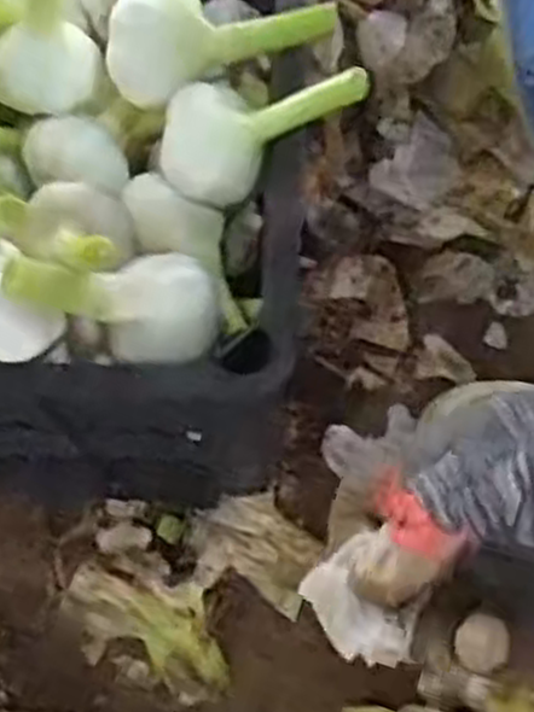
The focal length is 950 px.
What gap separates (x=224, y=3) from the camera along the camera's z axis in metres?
0.557

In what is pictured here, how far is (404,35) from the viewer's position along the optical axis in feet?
1.906

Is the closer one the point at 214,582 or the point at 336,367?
the point at 214,582

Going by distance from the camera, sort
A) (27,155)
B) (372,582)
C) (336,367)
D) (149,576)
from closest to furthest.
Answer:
1. (372,582)
2. (27,155)
3. (149,576)
4. (336,367)

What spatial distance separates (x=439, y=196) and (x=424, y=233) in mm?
27

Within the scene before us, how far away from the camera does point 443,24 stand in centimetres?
59.2

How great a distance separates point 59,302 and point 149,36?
0.138 meters

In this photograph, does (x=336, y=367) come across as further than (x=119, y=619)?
Yes

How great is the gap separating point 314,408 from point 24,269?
0.297 metres

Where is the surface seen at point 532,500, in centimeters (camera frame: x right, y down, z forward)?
(7.4, 4.1, 26.9)

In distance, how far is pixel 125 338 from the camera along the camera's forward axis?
0.424m

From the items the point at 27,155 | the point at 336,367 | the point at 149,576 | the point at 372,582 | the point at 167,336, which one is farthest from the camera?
the point at 336,367

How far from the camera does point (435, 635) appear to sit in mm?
288

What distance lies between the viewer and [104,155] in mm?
458

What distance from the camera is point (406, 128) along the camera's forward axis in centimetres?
62.2

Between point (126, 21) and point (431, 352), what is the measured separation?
1.012ft

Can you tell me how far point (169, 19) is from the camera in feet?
1.438

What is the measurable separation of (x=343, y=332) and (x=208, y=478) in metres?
0.134

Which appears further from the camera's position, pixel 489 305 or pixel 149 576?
pixel 489 305

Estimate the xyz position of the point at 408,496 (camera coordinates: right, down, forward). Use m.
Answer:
(0.042, 0.042, 0.285)

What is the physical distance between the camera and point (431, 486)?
27.9 centimetres

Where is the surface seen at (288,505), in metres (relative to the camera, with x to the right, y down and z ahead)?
(0.013, 0.096, 0.608)

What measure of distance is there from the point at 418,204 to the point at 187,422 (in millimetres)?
215
